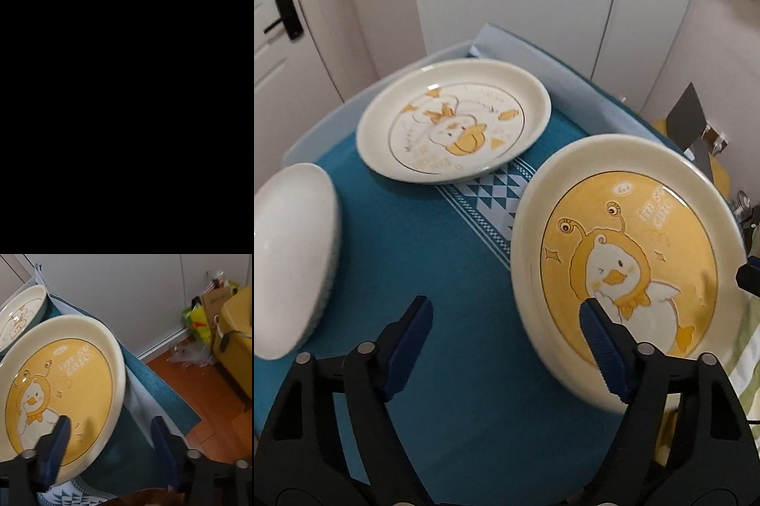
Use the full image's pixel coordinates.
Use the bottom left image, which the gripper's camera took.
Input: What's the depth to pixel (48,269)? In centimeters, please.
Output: 39.2 centimeters
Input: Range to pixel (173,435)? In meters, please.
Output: 0.095 meters
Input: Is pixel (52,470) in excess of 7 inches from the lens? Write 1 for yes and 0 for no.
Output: 0
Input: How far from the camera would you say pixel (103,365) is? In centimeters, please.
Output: 17.5 centimeters
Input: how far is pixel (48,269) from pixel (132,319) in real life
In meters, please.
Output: 0.404 meters
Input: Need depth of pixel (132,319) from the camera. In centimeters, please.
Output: 70.8 centimeters
